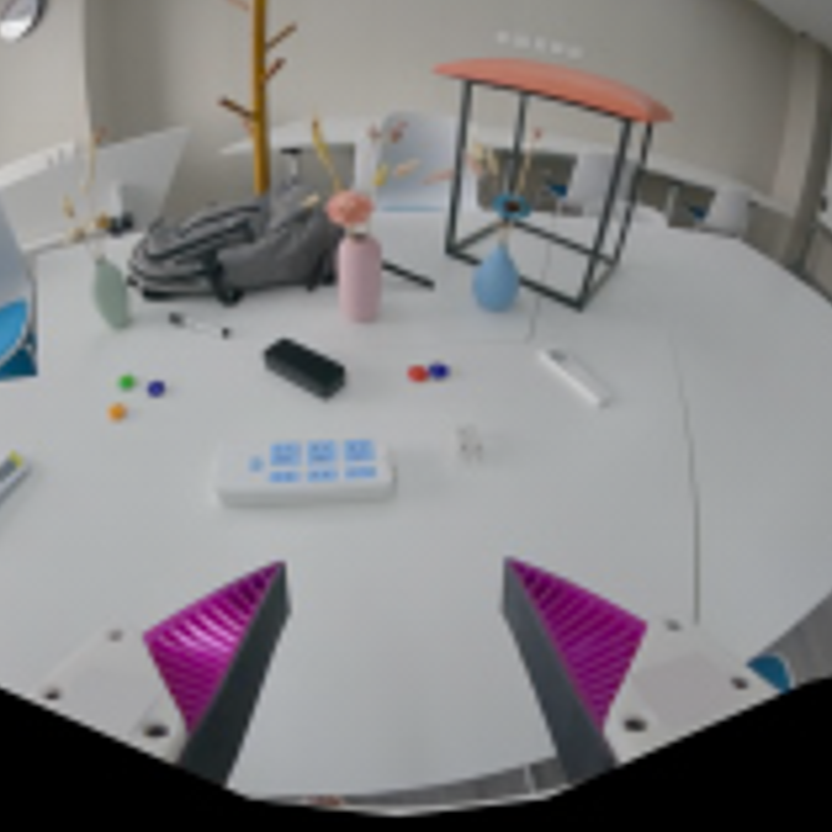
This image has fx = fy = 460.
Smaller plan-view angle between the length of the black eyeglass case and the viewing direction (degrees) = 64
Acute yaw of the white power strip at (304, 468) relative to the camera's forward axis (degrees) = 78
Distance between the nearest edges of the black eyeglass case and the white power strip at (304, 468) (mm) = 110
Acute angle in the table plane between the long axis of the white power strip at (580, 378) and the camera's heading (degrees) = 34
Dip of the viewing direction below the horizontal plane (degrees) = 45
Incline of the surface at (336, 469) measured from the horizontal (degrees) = 1
